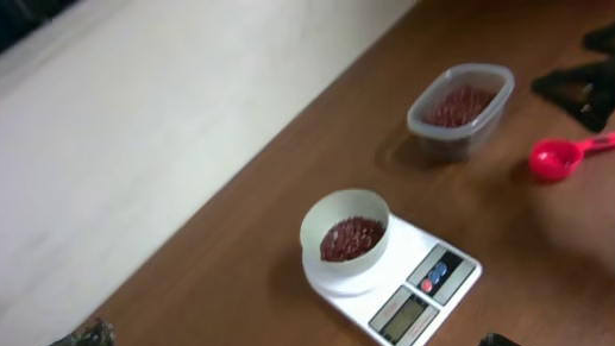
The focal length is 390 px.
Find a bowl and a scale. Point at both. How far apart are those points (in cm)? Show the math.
Bowl: pixel (353, 202), depth ≈ 54.0 cm
Scale: pixel (399, 299), depth ≈ 47.5 cm
Gap across the image ≈ 13.0 cm
Depth gap = 54.0 − 47.5 = 6.5 cm
Total distance = √(gap across the image² + depth gap²) = √(13.0² + 6.5²) = 14.5 cm
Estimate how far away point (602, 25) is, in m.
0.683
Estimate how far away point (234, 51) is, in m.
0.730
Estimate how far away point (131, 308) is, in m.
0.686
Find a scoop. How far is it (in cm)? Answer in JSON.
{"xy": [557, 153], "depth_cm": 52.7}
